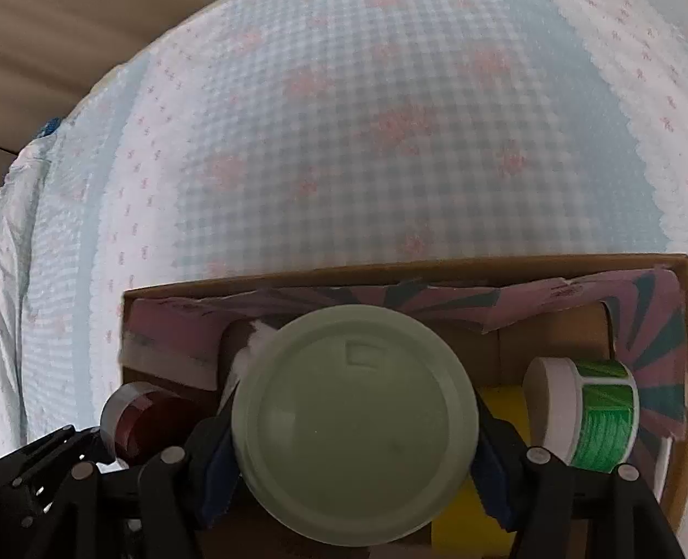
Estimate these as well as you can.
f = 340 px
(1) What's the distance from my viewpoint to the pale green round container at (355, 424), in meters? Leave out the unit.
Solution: 0.084
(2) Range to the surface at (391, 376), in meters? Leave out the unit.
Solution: 0.089
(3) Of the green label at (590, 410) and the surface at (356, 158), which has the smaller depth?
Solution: green label at (590, 410)
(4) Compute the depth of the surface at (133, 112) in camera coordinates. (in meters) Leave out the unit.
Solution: 0.400
